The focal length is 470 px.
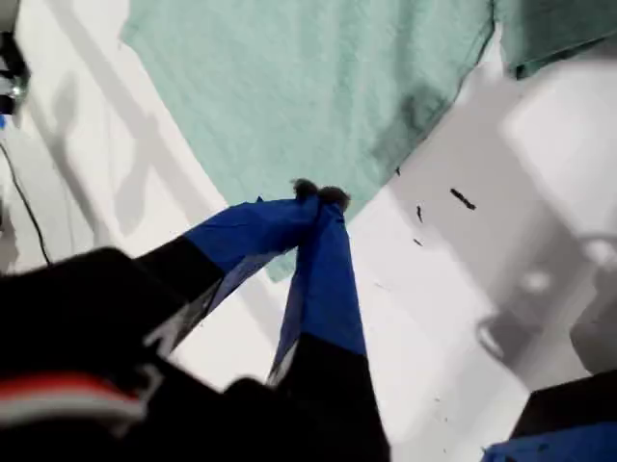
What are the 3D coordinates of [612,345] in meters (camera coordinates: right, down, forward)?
(0.137, 0.051, 0.213)

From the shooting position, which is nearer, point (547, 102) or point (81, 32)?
point (547, 102)

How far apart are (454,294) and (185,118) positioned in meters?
0.219

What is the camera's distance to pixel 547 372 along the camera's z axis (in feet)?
0.766

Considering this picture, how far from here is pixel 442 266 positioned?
0.252 metres

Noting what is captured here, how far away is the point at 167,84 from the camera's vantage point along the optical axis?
342 millimetres

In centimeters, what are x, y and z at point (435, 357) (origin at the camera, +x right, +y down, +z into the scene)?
(7.3, 7.1, 26.7)

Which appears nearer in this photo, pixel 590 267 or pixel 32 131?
pixel 590 267

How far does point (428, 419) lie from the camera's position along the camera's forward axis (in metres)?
0.280

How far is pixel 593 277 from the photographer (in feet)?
0.694

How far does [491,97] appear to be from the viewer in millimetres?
218

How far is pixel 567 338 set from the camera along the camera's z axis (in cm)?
22.4

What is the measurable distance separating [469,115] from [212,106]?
171 millimetres

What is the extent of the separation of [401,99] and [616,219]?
0.365 feet

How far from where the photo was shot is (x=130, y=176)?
39.4cm

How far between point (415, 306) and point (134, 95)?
0.264 meters

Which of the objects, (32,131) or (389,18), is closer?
(389,18)

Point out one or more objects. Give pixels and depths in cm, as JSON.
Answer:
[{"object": "cloth", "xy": [290, 97], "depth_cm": 28.1}]
